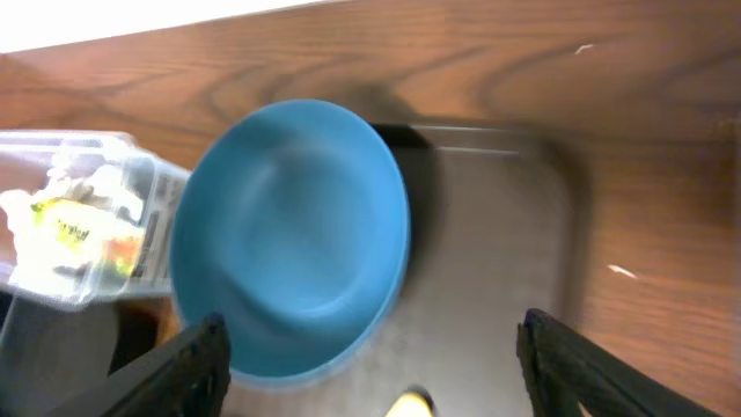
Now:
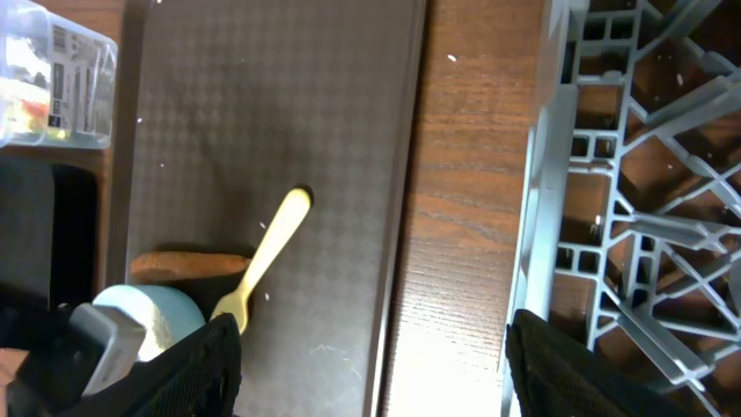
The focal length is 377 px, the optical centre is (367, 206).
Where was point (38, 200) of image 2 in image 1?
[88, 336]
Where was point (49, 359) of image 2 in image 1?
moved
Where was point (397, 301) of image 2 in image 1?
out of view
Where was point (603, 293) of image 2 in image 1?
out of view
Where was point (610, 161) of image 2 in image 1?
out of view
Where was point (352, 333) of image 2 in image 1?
out of view
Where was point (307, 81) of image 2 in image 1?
[430, 264]
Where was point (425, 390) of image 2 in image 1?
out of view
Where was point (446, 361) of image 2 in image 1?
out of view
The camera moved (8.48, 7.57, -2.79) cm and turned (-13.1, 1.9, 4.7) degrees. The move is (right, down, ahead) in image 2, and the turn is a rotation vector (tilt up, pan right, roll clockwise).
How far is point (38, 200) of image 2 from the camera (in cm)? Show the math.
Match in image 1: (88, 336)
Lens distortion: small
Without the rotation = (88, 336) rotated by (13.1, -1.9, -4.7) degrees = (93, 269)
Parallax in y = 269 − 200 = 69 px
Pixels from centre = 269 − 206 = 63 px
Depth = (focal length × move down − pixels from centre × move ahead) ÷ parallax = (377 × 7.57 − 63 × (-2.79)) ÷ 69 = (2853.89 − (-175.77)) ÷ 69 = 3029.66 ÷ 69 = 43.9 cm
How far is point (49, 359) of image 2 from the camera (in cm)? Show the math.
Match in image 1: it moved, so can't triangulate
Depth by eye ≈ 21.9 cm
